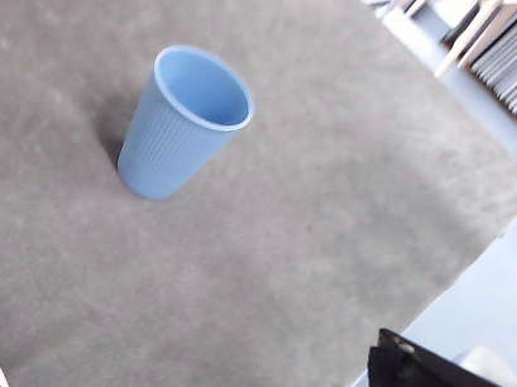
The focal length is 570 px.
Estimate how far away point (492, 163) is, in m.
0.83
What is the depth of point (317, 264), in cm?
53.2
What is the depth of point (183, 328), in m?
0.42
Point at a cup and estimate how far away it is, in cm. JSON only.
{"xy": [210, 87], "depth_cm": 45.6}
